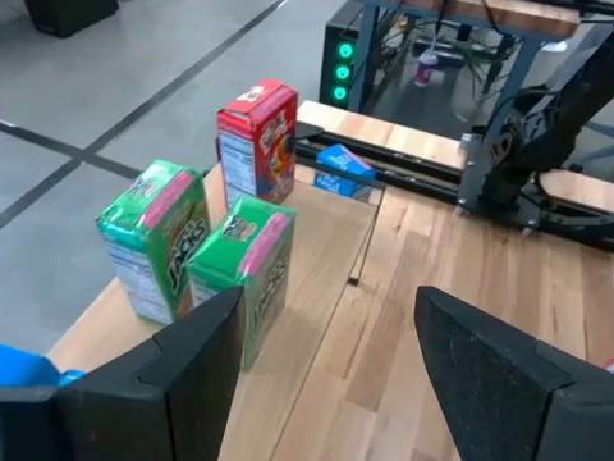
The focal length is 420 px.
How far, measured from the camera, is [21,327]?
1.387 metres

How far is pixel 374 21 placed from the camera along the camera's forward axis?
1610mm

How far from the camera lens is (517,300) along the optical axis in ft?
1.876

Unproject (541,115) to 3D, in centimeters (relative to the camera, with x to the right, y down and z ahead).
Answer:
(31.2, -15.2, 55.6)

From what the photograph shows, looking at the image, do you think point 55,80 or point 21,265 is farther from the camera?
point 55,80

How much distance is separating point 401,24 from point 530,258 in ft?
7.455

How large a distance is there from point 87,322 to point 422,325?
32.8 centimetres

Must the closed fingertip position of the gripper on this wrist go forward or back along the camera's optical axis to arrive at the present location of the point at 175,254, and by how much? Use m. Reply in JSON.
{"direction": "forward", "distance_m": 0.192}

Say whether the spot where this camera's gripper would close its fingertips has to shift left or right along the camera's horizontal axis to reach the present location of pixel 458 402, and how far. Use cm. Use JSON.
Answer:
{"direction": "right", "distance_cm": 2.3}

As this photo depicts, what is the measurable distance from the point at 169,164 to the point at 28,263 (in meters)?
1.619

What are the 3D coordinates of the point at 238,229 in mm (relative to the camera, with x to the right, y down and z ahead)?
(-43, 0, 261)

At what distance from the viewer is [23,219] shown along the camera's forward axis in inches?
67.68

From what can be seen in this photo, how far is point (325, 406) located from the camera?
457 millimetres

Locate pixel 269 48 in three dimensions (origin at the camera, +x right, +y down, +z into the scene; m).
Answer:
(-0.273, -1.311, 2.978)

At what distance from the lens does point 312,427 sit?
441 millimetres

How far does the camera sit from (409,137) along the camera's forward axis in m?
0.811

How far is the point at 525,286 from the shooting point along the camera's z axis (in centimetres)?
58.8

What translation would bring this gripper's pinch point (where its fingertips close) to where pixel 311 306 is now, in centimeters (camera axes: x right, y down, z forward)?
(-0.4, 4.8, 26.2)

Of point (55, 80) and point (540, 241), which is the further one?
point (55, 80)

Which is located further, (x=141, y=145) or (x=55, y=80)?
(x=55, y=80)

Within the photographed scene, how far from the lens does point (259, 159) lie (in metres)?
0.373

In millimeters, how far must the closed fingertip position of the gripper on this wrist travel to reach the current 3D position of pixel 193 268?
155

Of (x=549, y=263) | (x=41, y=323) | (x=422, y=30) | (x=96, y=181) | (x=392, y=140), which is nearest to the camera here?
(x=549, y=263)

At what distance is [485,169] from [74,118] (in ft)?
7.418

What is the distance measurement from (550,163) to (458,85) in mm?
2084

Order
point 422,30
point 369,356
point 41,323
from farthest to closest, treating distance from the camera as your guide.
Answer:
point 422,30 → point 41,323 → point 369,356

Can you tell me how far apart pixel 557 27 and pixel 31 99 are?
259.9 centimetres
